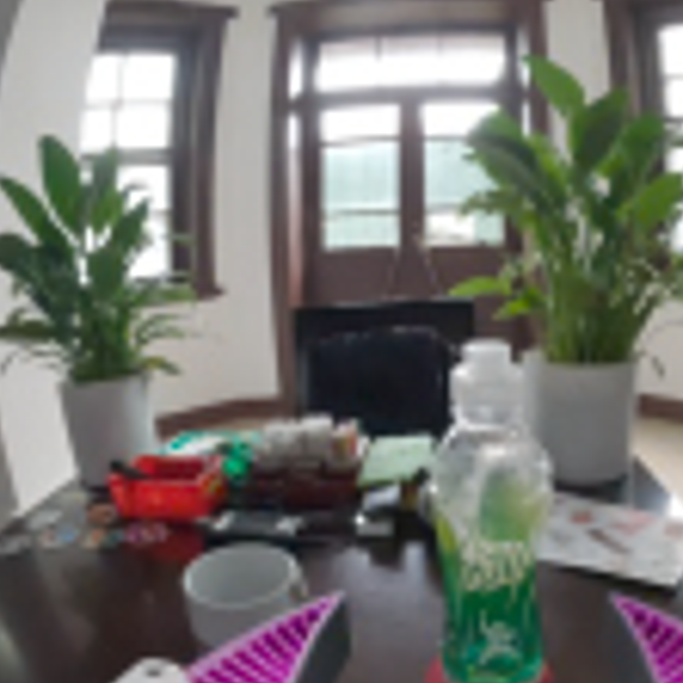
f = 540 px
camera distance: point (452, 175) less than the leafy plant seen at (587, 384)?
no
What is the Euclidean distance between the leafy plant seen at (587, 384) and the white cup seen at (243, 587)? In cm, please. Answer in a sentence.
It comes to 45.1 cm.
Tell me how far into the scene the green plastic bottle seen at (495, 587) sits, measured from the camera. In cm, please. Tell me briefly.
Maybe 26.6 cm.
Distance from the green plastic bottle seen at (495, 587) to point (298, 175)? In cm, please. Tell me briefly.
Just about 363.0 cm.
